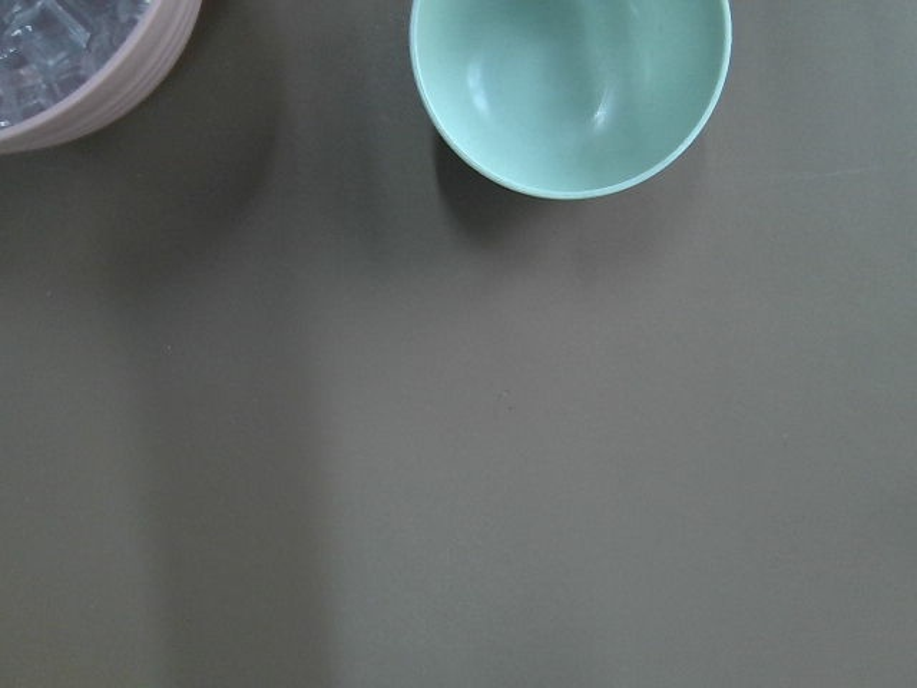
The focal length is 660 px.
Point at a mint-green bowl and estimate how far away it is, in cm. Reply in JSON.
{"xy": [568, 99], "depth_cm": 33.2}
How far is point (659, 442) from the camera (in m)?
0.349
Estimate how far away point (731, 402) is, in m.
0.348
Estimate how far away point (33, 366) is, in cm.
34.0
